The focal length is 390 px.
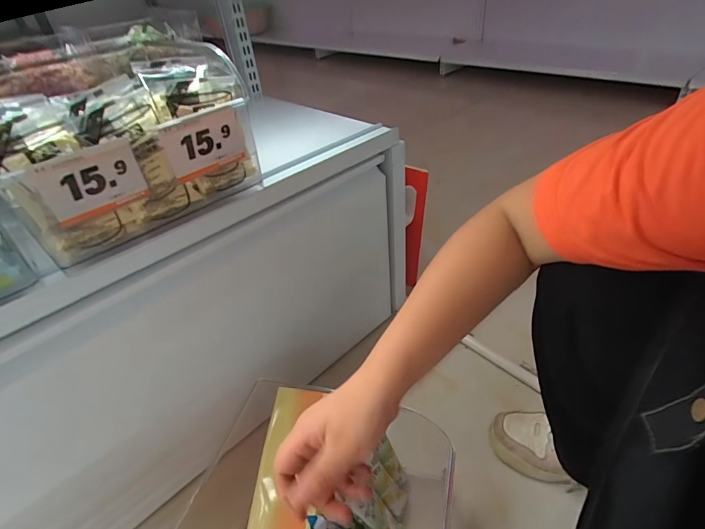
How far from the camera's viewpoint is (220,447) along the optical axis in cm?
59.2

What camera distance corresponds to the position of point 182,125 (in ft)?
1.252

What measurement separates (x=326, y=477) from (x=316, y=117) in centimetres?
62.4

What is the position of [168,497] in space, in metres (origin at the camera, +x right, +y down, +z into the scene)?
(-0.261, 0.331, 0.556)

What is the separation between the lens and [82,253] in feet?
1.239

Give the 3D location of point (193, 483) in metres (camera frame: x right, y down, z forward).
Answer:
(-0.235, 0.324, 0.579)

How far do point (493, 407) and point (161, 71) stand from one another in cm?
67.2

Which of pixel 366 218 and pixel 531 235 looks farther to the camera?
pixel 366 218

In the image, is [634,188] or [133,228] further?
[133,228]

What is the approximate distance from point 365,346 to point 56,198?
1.863 ft

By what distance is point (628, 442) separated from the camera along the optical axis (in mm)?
302

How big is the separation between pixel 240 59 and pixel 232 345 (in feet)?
2.043

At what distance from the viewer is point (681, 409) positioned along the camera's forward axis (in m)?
0.259

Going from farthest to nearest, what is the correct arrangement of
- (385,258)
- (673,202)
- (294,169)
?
(385,258)
(294,169)
(673,202)

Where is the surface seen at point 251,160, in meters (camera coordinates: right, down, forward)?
(-0.118, -0.121, 0.454)

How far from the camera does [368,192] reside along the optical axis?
624mm

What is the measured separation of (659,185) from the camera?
0.222m

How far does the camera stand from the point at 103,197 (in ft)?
1.195

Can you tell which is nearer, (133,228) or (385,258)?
(133,228)

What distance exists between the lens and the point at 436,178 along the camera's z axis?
4.027 feet

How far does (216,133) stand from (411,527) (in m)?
0.555

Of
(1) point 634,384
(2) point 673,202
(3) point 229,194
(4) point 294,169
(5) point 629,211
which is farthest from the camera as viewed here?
(4) point 294,169

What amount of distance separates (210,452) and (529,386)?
526 millimetres
